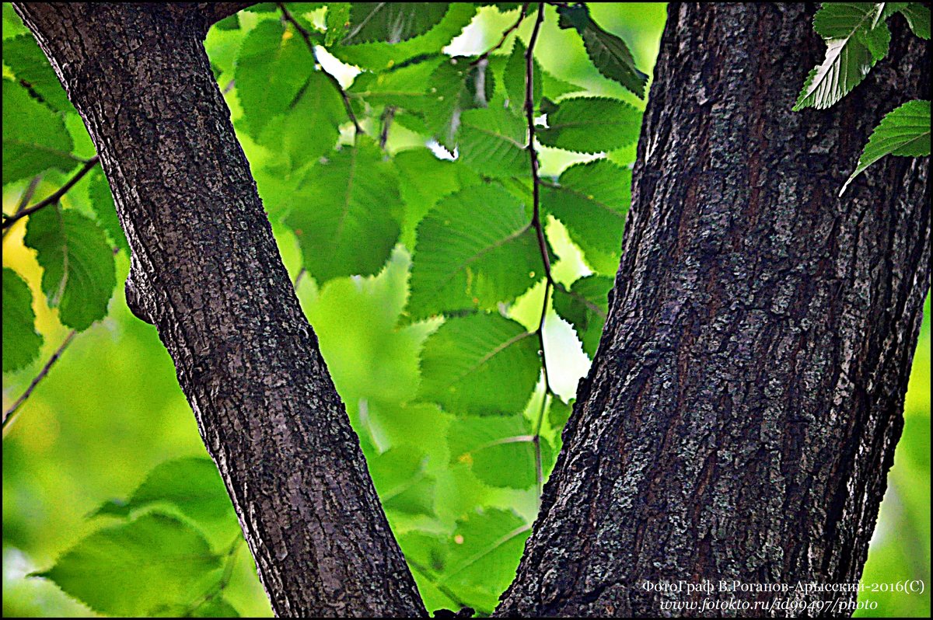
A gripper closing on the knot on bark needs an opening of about 1.7 centimeters.
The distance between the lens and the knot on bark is 74.9 centimeters.
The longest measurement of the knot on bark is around 4.3 centimeters.
